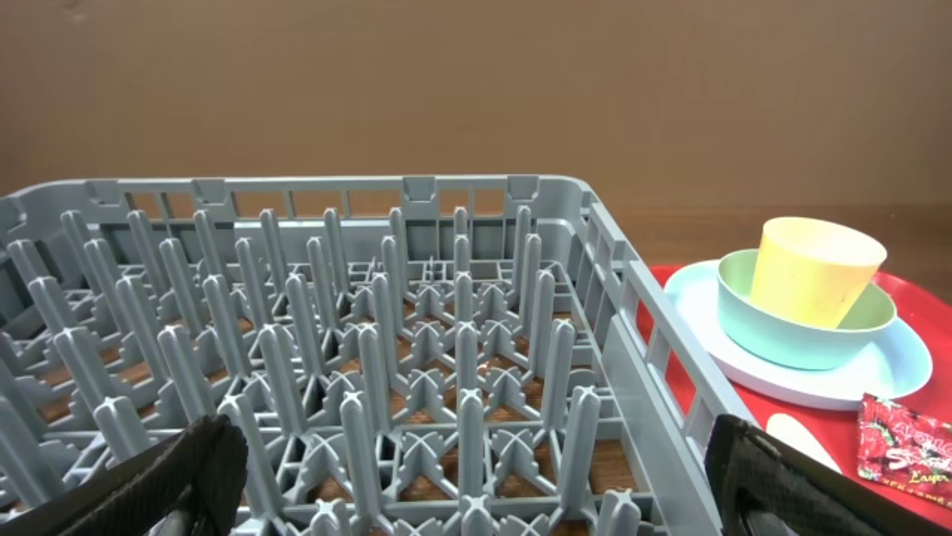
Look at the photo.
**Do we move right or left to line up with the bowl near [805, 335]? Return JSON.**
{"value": "right"}

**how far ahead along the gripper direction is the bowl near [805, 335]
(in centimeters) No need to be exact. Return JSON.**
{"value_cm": 21}

